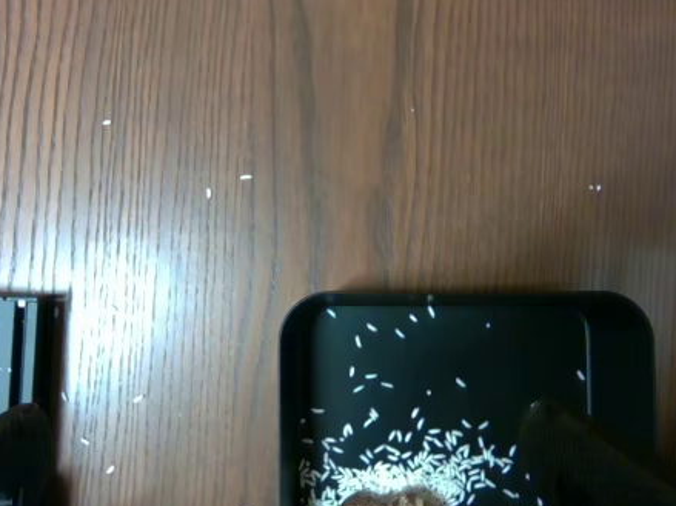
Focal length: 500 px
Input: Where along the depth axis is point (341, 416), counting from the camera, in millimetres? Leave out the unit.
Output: 289
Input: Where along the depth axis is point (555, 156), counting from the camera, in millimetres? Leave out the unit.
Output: 307
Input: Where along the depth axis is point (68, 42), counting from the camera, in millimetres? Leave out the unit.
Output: 289
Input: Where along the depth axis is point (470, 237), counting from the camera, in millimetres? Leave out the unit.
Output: 302
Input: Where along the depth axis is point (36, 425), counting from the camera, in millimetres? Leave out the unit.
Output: 85
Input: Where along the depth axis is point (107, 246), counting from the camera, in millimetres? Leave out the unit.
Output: 286
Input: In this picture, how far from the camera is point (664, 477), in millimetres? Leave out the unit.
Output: 73
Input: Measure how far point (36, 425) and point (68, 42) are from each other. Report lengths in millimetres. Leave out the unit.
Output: 281
